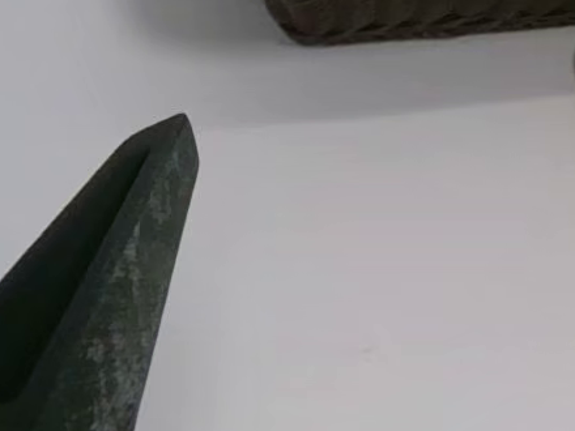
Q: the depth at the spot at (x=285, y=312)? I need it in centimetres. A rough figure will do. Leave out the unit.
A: 40
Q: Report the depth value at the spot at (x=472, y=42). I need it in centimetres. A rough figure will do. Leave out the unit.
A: 47
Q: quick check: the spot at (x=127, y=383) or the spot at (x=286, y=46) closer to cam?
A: spot at (x=127, y=383)
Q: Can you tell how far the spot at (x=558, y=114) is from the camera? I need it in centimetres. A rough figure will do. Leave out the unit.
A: 44
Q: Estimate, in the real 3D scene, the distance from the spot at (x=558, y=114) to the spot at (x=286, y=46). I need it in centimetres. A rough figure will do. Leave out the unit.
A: 16
